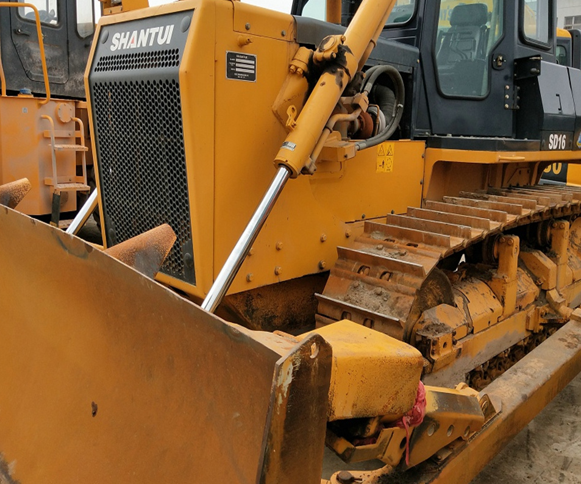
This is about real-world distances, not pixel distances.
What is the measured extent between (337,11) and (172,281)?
1458 millimetres

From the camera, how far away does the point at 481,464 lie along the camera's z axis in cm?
246

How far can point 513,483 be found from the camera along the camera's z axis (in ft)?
9.23

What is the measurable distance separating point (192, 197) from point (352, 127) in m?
0.85

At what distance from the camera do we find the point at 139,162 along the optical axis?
253cm

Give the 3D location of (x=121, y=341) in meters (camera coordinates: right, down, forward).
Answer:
(-0.51, 0.30, 1.77)

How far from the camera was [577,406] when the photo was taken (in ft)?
11.9

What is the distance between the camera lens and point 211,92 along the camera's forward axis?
2.22 metres

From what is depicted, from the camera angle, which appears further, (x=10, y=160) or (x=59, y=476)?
(x=10, y=160)

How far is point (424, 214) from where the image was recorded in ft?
9.88

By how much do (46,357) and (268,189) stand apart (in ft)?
3.29

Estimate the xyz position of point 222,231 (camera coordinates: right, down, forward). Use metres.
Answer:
(-0.27, -0.04, 2.37)

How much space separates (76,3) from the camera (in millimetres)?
6452

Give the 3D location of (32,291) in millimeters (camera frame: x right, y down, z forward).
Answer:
(-956, 183, 2176)

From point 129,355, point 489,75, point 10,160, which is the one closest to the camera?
point 129,355

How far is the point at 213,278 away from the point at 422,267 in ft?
2.87

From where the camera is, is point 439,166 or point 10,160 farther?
point 10,160

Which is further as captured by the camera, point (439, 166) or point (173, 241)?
point (439, 166)

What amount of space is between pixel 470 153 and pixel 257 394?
92.6 inches

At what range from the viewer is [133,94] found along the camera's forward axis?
2.46 meters

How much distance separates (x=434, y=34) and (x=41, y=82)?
4.59 meters

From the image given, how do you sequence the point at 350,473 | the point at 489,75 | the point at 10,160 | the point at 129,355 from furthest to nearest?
the point at 10,160, the point at 489,75, the point at 350,473, the point at 129,355

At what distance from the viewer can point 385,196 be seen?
3082mm
